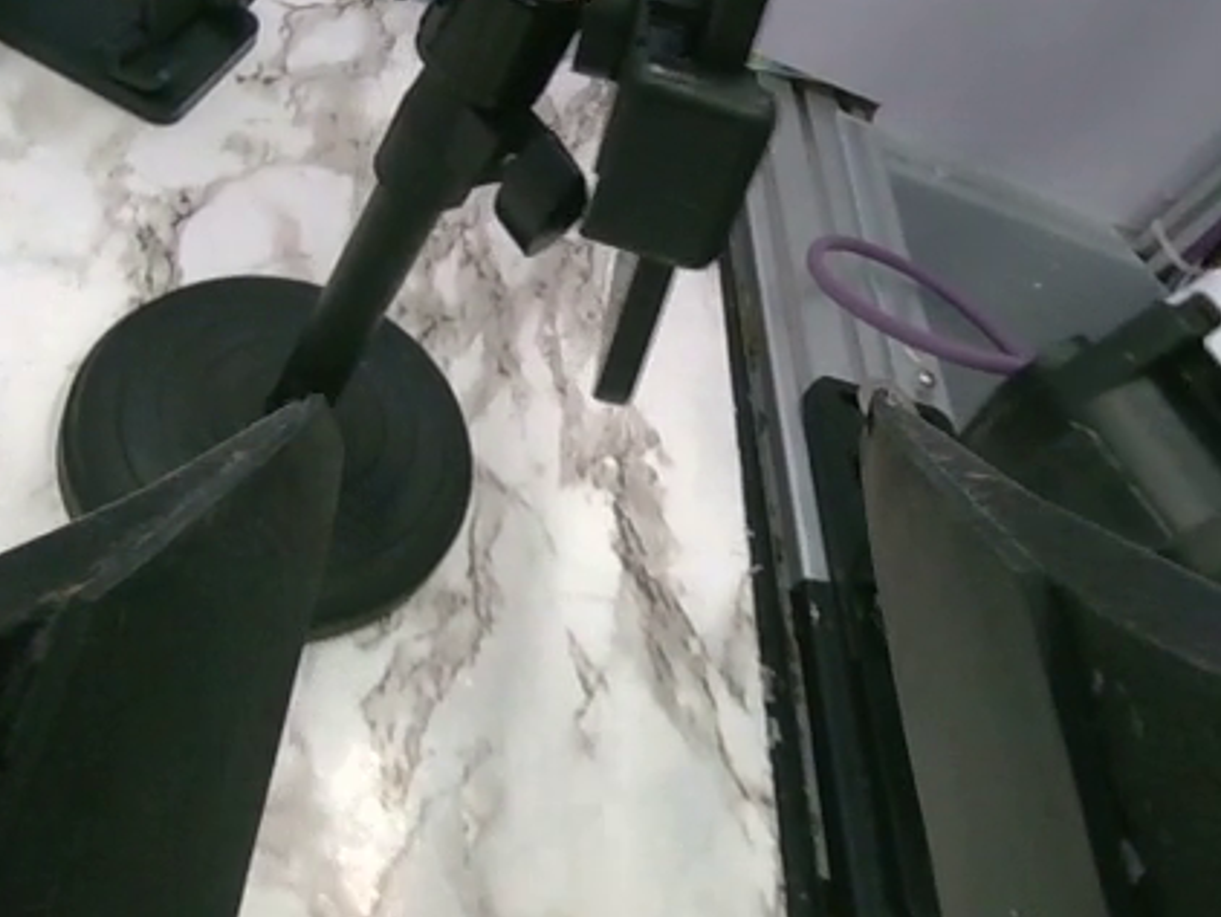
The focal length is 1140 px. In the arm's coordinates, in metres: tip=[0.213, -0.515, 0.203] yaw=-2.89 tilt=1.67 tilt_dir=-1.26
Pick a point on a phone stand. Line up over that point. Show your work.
Phone stand: at (409, 180)
Where the gripper would land: (283, 874)
Gap right in the picture: about -0.026 m (as if seen from straight overhead; perspective puts the point's pixel right of the landing spot)
Gap up in the picture: about 0.091 m
Picture right, in the arm's axes = (cos(yaw), sin(yaw)) = (cos(-2.89), sin(-2.89)) = (-0.969, -0.249)
Picture up, in the arm's axes = (-sin(yaw), cos(yaw)) = (0.249, -0.969)
Move = gap right * picture right + gap up * picture up = -0.026 * (-0.969, -0.249) + 0.091 * (0.249, -0.969) = (0.048, -0.082) m
Target = tip + move = (0.213, -0.515) + (0.048, -0.082) = (0.261, -0.597) m
Length of the move = sqrt(0.048^2 + (-0.082)^2) = 0.095 m
Lined up before the move (within 0.02 m)? 0.095 >= 0.02, so no
